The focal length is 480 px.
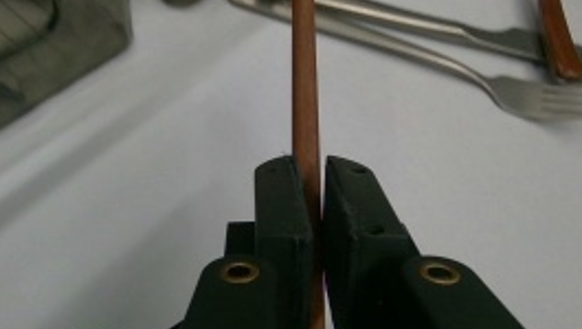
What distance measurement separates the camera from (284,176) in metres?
0.096

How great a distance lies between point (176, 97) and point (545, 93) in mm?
171

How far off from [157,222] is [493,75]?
0.173 metres

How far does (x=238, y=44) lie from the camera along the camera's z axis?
0.702 ft

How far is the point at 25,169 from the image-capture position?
0.165 meters

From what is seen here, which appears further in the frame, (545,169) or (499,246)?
(545,169)

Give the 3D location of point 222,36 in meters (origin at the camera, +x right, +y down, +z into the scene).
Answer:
(-0.031, -0.058, 0.215)

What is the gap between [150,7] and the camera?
214 millimetres

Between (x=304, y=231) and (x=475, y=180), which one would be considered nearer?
(x=304, y=231)

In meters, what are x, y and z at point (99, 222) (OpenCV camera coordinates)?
(-0.066, 0.020, 0.161)

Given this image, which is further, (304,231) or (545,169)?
(545,169)

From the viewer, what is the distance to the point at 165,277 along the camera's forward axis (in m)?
0.157

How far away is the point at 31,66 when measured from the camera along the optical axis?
0.160 meters

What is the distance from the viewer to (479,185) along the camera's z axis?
0.203 metres

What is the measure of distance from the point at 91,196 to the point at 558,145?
0.663 ft

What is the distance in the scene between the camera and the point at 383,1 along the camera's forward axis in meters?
0.248

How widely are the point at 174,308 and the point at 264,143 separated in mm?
72

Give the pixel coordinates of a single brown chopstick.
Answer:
(304, 69)
